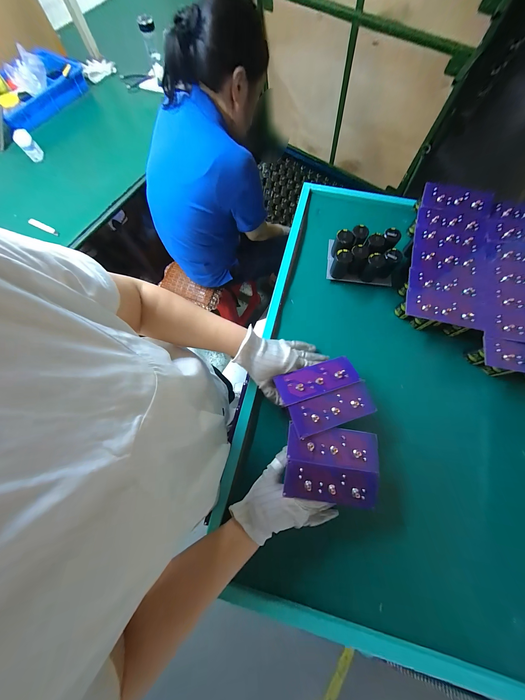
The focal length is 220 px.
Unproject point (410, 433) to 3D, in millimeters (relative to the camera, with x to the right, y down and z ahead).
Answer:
(306, 173, 456)

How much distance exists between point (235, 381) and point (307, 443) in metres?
1.05

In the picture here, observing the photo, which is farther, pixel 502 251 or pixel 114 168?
pixel 114 168

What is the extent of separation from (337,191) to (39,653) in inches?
30.67

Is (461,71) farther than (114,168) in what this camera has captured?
No

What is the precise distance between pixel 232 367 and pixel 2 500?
125.7 centimetres

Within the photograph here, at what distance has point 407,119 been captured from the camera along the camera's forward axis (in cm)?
96.3

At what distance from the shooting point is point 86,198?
1042 millimetres

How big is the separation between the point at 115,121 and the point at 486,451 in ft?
6.19

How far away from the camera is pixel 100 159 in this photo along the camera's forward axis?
1088 millimetres

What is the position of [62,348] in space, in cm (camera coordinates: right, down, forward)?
(-14.7, -0.1, 16.2)

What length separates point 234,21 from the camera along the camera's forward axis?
1.583ft

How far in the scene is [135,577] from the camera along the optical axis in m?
0.16

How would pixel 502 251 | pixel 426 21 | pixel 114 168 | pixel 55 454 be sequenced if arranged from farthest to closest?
1. pixel 114 168
2. pixel 426 21
3. pixel 502 251
4. pixel 55 454

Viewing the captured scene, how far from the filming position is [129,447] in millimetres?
167

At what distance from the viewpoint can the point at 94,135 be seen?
1.08 m

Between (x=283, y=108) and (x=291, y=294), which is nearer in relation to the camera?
(x=291, y=294)

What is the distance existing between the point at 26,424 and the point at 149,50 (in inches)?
68.70

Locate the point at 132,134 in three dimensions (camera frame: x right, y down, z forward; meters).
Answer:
(-0.654, -1.086, 1.112)

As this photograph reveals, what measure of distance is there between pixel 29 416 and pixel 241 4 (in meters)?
0.84

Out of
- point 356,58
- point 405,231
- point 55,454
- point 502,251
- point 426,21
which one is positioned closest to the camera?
point 55,454

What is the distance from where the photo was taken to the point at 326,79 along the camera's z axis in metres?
0.98

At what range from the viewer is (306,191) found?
1.852 feet
